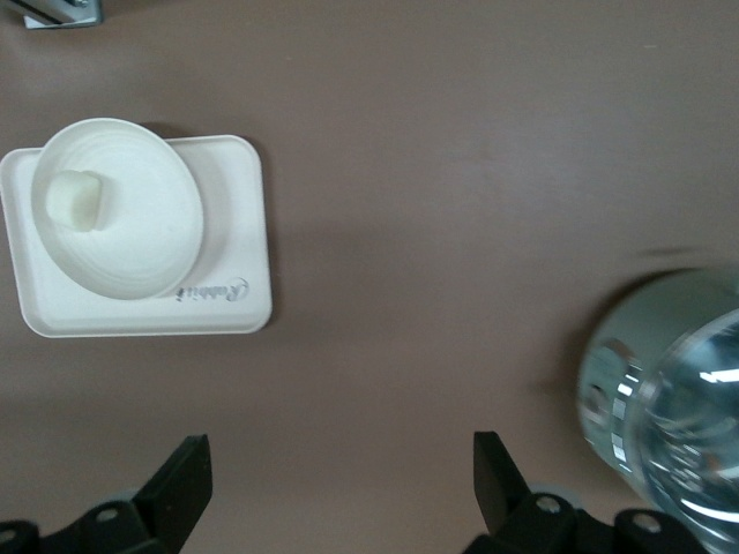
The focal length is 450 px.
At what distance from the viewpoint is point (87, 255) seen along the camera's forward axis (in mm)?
524

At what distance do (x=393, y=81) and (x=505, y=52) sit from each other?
0.117 meters

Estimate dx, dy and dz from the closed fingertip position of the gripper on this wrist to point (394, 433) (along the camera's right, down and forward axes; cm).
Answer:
(3.7, 12.4, 36.8)

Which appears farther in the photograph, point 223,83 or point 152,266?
point 152,266

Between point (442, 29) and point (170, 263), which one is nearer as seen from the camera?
point (442, 29)

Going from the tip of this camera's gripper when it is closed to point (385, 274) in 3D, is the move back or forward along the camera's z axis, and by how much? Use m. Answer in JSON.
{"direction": "forward", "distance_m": 0.337}

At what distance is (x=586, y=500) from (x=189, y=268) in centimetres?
53.7

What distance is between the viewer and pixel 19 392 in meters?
0.565

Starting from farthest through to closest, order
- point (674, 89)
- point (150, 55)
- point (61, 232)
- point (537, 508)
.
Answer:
point (61, 232) → point (150, 55) → point (674, 89) → point (537, 508)

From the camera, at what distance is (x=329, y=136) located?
0.481 meters

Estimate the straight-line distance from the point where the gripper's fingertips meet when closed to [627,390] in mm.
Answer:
321

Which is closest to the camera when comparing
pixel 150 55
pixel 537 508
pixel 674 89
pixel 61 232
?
pixel 537 508

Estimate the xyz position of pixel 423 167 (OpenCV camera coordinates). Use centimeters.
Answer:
(5.4, -11.9, 47.9)

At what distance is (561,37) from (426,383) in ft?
1.291

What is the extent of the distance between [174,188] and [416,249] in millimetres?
279

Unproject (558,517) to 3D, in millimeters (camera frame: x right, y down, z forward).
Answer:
(41, 53, 99)

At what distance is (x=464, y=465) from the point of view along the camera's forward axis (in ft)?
1.740

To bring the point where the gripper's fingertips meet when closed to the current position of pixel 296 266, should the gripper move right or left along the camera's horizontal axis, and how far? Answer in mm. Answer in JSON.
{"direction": "left", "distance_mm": 76}

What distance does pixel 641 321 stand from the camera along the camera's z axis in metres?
0.411

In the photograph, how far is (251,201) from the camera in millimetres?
497

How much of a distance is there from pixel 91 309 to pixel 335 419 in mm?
323

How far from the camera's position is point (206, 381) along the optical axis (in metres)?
0.541

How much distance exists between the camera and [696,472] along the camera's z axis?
43.1cm

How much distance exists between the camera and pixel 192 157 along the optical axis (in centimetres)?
49.4

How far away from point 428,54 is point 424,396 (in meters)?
0.374

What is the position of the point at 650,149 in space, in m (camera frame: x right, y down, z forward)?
(0.287, -0.133, 0.456)

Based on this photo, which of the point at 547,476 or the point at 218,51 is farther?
the point at 547,476
